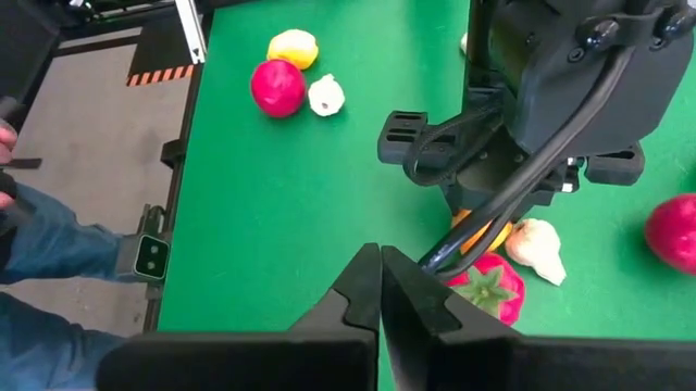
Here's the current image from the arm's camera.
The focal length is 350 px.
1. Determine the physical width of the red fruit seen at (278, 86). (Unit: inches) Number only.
2.5
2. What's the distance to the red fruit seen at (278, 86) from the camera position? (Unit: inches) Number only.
16.3
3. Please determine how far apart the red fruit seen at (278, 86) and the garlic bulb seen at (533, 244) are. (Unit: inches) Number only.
12.5
